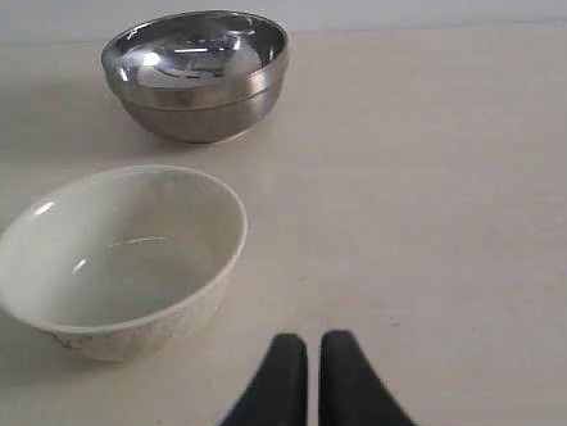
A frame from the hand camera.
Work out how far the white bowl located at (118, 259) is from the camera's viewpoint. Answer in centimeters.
roughly 38.9 cm

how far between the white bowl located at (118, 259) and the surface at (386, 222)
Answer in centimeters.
roughly 16.7 cm

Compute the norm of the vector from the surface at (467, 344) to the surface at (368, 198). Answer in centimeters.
roughly 13.3 cm

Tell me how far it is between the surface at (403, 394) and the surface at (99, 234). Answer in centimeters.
roughly 19.8 cm

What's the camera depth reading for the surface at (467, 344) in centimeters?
roughly 32.2 cm

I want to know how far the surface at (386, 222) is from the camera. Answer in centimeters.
roughly 40.2 cm

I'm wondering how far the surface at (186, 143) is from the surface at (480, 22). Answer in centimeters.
roughly 33.8 cm

